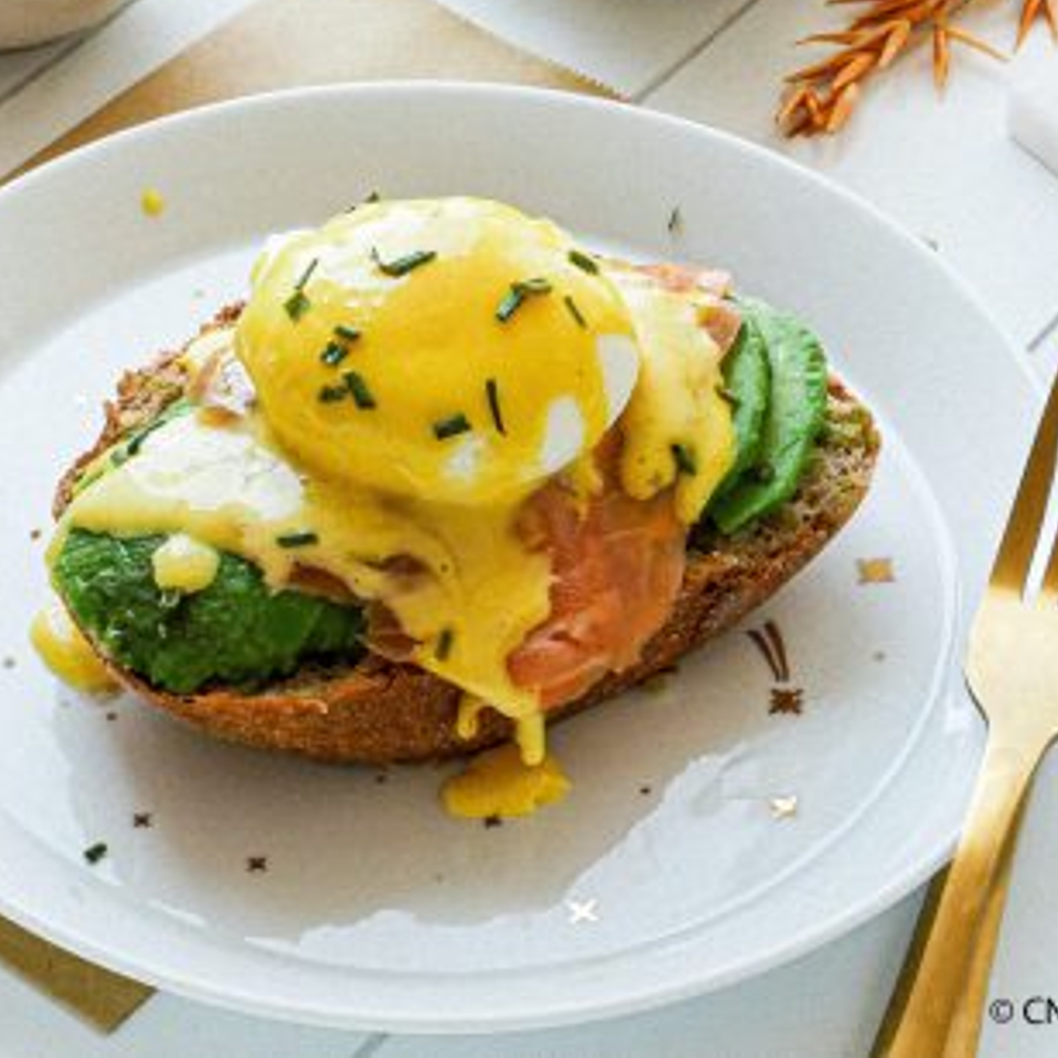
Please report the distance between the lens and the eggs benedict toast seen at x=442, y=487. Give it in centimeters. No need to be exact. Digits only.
69
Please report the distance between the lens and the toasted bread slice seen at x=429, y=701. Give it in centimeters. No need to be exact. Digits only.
69
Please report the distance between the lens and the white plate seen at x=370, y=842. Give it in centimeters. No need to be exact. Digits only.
70
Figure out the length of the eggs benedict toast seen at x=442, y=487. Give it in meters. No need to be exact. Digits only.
0.13
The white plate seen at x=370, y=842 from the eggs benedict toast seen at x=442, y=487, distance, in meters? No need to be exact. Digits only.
0.06
